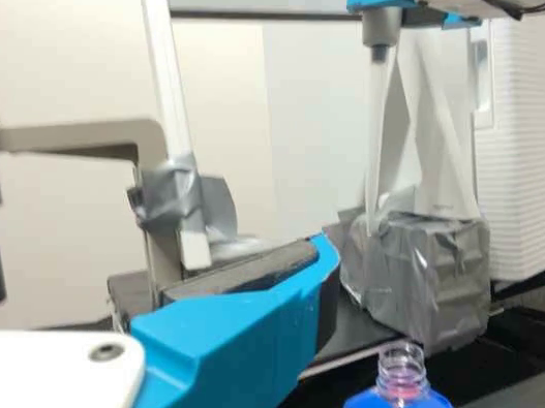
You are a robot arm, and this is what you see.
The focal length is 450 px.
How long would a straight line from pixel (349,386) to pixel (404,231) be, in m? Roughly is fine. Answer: Approximately 0.20m.
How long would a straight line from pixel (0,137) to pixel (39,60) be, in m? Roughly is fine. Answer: Approximately 0.69m.
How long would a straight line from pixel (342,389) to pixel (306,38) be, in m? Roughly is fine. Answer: Approximately 0.48m.
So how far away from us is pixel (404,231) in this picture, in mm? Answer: Approximately 457mm.
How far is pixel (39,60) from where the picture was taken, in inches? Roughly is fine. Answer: Approximately 36in.
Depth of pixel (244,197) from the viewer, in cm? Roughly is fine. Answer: Approximately 107cm.
